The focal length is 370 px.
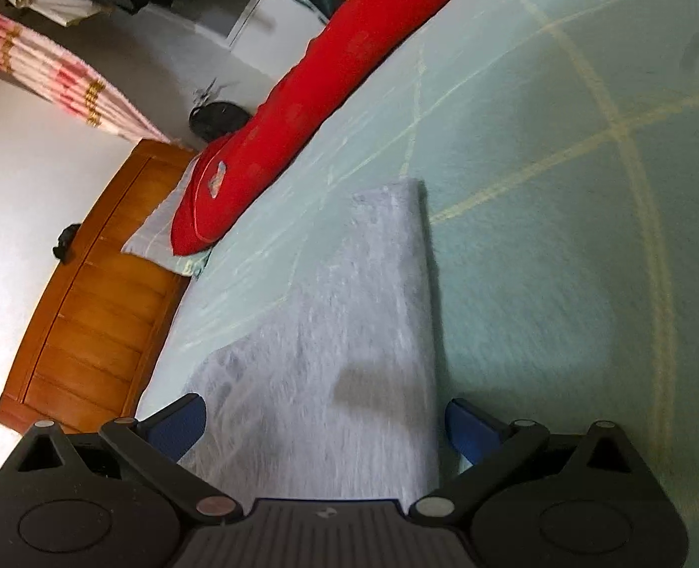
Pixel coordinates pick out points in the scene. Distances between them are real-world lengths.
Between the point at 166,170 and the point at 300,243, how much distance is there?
61.38 inches

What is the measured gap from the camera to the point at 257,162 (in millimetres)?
846

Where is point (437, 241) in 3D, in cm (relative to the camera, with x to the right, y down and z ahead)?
(5.2, -2.5, 21.5)

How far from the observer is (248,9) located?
2082 mm

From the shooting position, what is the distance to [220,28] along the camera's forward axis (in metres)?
2.23

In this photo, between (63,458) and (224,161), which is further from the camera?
(224,161)

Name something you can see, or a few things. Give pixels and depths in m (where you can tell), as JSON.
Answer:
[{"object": "pillow", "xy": [161, 235], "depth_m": 1.374}, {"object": "garment", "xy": [340, 330]}, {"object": "wooden headboard", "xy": [101, 290], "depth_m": 1.268}]

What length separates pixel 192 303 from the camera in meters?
1.05

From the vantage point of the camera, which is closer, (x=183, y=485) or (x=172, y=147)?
(x=183, y=485)

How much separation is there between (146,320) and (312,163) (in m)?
1.07

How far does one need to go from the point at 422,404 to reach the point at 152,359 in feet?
4.52

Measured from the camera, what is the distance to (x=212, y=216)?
1106mm

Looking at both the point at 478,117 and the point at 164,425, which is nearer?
the point at 164,425

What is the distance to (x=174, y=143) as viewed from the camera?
69.64 inches

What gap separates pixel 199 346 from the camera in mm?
667

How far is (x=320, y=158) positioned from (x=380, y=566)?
0.60 meters

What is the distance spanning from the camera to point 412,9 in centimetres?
49.5

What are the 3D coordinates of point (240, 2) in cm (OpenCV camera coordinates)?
(-72.8, -203.0, 203.1)
